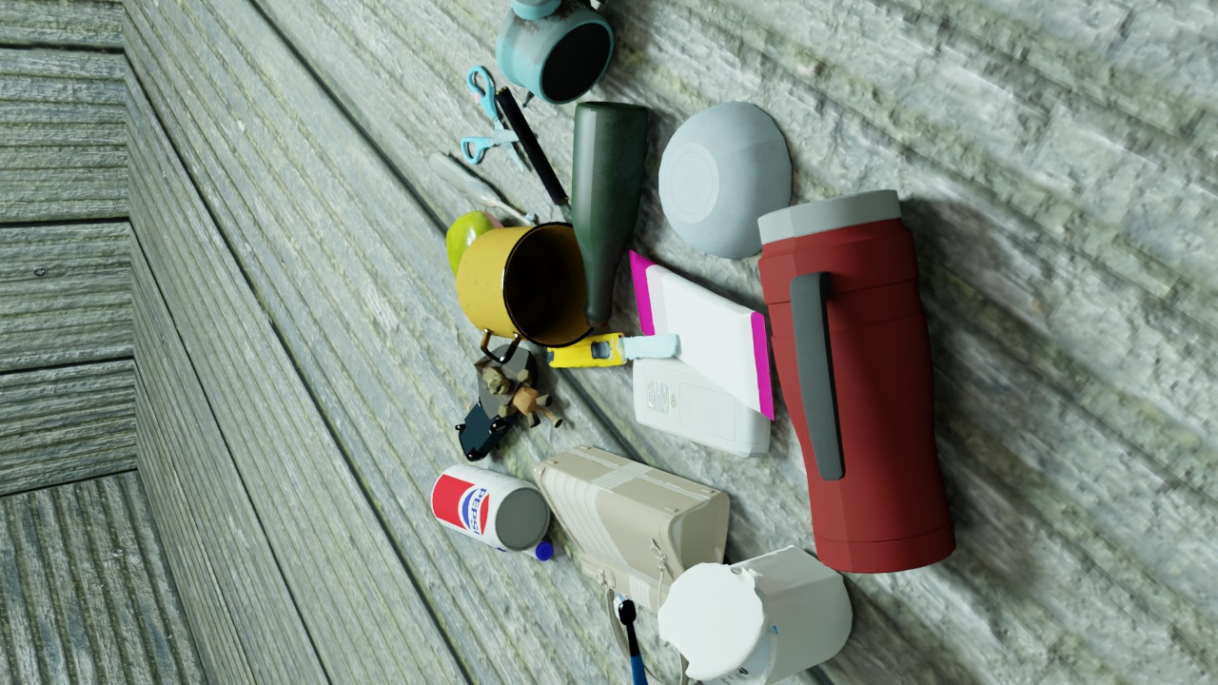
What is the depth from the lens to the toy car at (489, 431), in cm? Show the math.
Edge pixels: (510, 415), (471, 461)
Actual size parallel to the image plane ≈ 6.2 cm
Size in pixels = √((510 - 471)² + (461 - 415)²) = 60 px
Focal length ≈ 870 px
Distance from the camera = focal length × actual size / size in pixels = 870 × 6.2 / 60 = 89.9 cm
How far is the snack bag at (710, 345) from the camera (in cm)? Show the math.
Edge pixels: (630, 251), (772, 419)
Actual size parallel to the image plane ≈ 15.1 cm
Size in pixels = √((772 - 630)² + (419 - 251)²) = 220 px
Distance from the camera = focal length × actual size / size in pixels = 870 × 15.1 / 220 = 59.7 cm
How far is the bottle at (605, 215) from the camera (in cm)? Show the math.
Edge pixels: (613, 101), (595, 328)
Actual size parallel to the image plane ≈ 17.6 cm
Size in pixels = √((613 - 595)² + (328 - 101)²) = 228 px
Distance from the camera = focal length × actual size / size in pixels = 870 × 17.6 / 228 = 67.2 cm
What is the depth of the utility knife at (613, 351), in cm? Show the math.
Edge pixels: (546, 359), (679, 339)
Actual size parallel to the image plane ≈ 10.9 cm
Size in pixels = √((679 - 546)² + (359 - 339)²) = 134 px
Distance from the camera = focal length × actual size / size in pixels = 870 × 10.9 / 134 = 70.8 cm
